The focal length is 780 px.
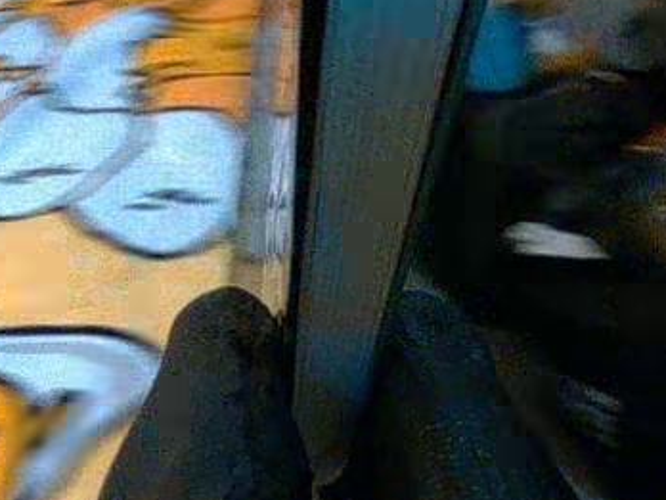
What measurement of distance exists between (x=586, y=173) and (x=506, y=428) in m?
0.959

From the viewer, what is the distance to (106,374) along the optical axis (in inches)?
11.21

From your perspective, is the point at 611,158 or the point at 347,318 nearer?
the point at 347,318

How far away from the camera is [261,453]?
65mm

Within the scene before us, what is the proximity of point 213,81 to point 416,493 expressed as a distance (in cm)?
45.6

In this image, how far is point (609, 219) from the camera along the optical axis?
909mm

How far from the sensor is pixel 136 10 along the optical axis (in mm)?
611

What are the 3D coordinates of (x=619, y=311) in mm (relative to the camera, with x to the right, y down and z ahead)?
(296, 65, 852)

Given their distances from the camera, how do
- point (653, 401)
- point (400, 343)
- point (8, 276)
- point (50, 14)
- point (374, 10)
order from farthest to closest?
point (653, 401) → point (50, 14) → point (8, 276) → point (400, 343) → point (374, 10)

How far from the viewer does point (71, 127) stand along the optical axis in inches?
17.68

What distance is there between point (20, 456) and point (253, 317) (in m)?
0.209

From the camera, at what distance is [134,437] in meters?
0.070

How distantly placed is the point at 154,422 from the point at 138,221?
1.007ft

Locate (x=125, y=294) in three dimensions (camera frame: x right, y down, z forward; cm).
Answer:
(-8.8, 1.9, 32.1)

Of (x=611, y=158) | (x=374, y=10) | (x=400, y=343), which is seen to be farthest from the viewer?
(x=611, y=158)

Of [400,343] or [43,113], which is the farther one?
[43,113]

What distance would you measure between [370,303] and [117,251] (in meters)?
0.291

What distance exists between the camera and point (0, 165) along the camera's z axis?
417 millimetres

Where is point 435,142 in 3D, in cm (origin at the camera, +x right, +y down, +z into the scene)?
(0.8, -0.9, 6.4)

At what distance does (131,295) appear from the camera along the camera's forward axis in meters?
0.320

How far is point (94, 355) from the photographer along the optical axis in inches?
11.48
